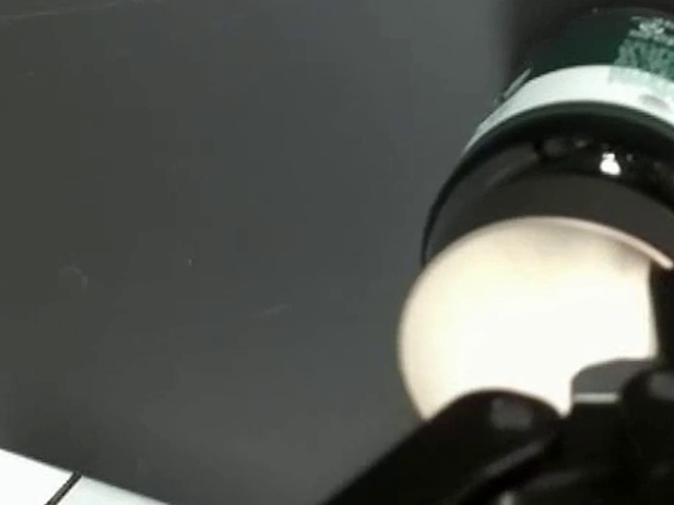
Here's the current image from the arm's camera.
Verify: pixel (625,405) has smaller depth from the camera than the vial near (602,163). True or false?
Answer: True.
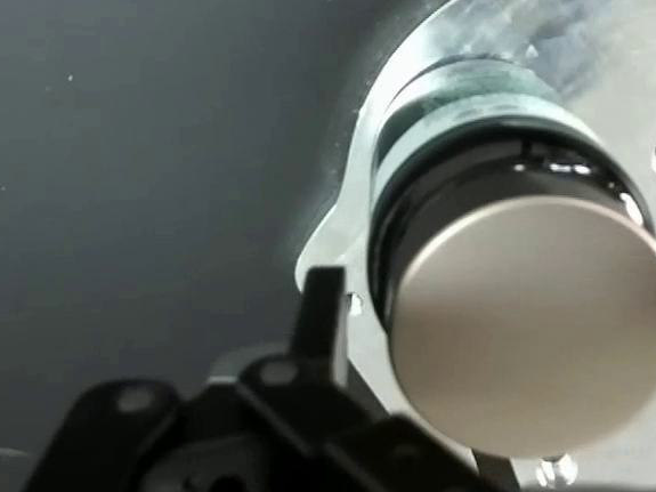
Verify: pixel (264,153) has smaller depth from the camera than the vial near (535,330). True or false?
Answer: False.
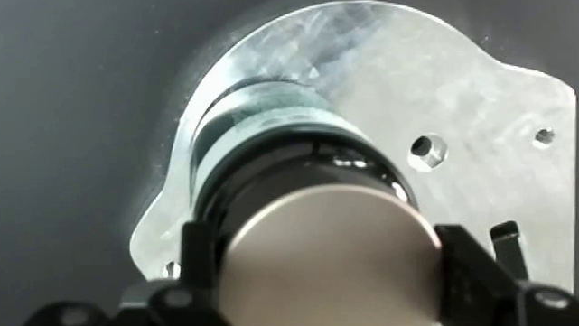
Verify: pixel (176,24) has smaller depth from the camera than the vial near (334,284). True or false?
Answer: False.
